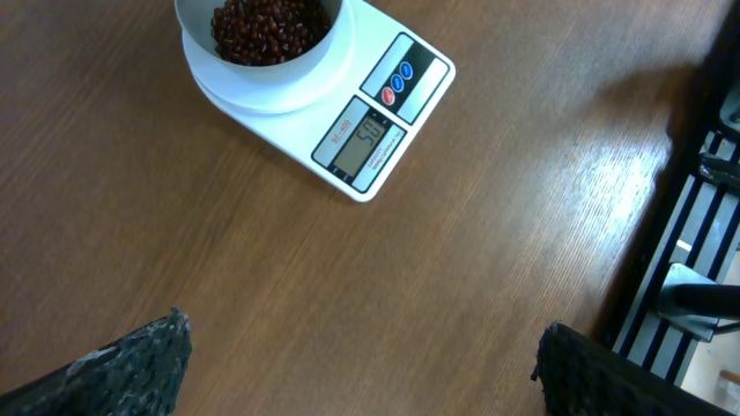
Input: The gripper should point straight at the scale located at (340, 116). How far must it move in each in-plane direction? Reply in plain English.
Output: The lateral and vertical move bringing the gripper in line with the scale is 26 mm left and 3 mm up.
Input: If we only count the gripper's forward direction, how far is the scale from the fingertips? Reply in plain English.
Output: Projected onto the approach axis, the distance from the fingertips to the scale comes to 249 mm.
